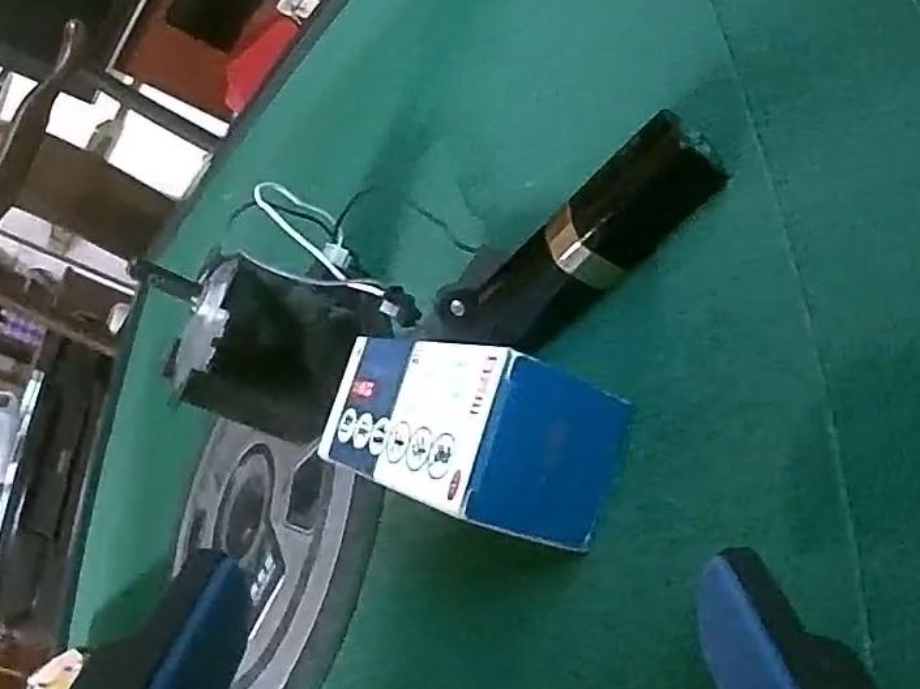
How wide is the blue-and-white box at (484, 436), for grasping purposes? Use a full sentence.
Width-wise, the blue-and-white box at (484, 436) comes in at 34 mm.
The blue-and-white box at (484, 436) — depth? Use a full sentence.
In camera coordinates, the blue-and-white box at (484, 436) has a depth of 151 mm.
